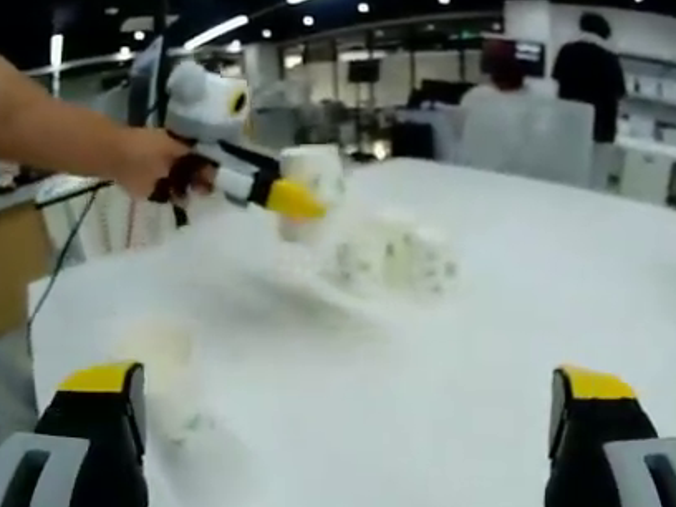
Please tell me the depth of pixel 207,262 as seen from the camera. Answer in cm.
54.4 cm

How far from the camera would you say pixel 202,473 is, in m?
0.219 m

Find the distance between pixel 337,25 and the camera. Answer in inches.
197.2 in

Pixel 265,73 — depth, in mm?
5482 mm

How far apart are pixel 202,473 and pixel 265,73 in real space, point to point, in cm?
632.0 cm

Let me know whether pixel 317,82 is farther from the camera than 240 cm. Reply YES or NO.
YES

